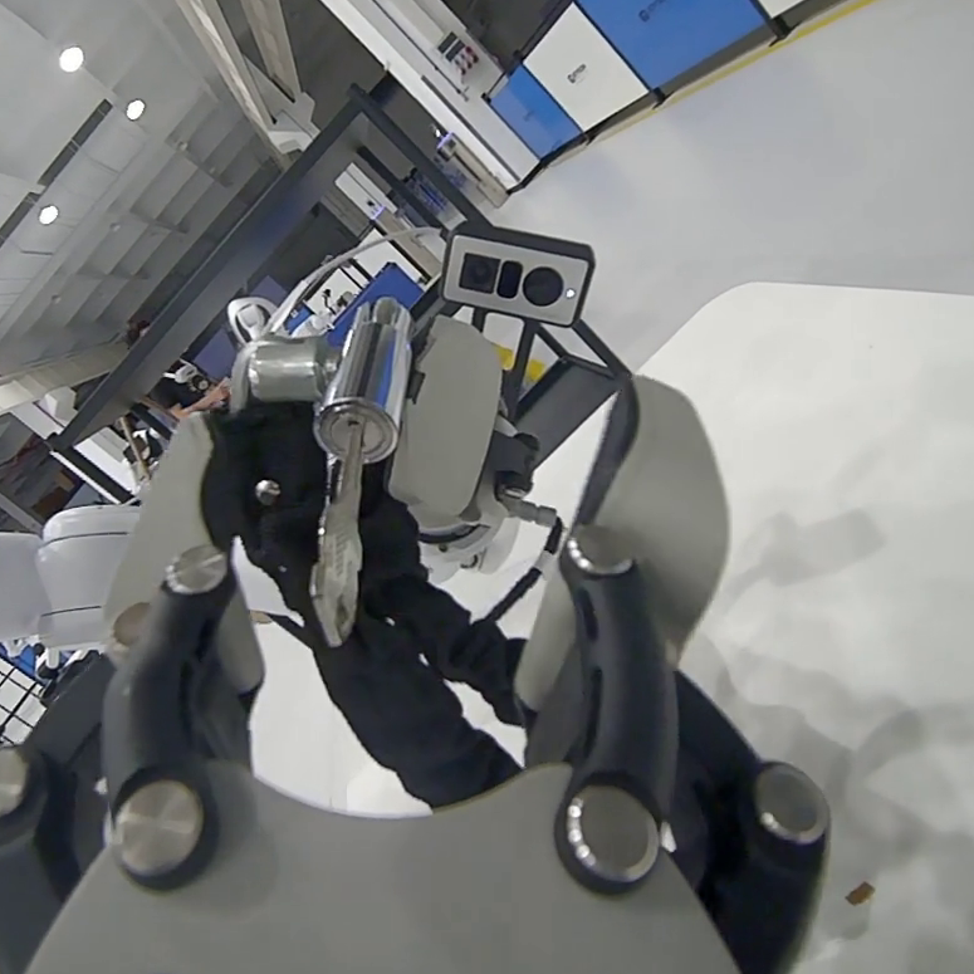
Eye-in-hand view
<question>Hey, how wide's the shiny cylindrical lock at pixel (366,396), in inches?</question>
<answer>My estimate is 0.7 inches.</answer>
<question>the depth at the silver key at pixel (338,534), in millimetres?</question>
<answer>131 millimetres.</answer>
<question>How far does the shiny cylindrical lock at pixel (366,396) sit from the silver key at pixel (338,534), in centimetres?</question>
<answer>About 3.1 centimetres.</answer>
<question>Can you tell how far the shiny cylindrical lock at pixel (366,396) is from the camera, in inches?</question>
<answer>Roughly 5.2 inches from the viewpoint.</answer>
